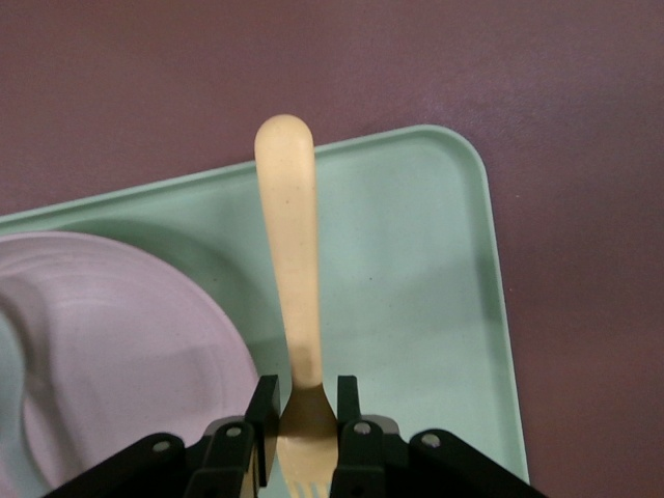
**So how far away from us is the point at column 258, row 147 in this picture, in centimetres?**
11.5

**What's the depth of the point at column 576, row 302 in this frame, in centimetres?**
24.0

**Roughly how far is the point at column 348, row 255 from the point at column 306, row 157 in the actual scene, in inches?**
4.4

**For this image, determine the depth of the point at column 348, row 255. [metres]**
0.222

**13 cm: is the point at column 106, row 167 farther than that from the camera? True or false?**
true

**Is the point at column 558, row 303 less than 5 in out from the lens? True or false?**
false

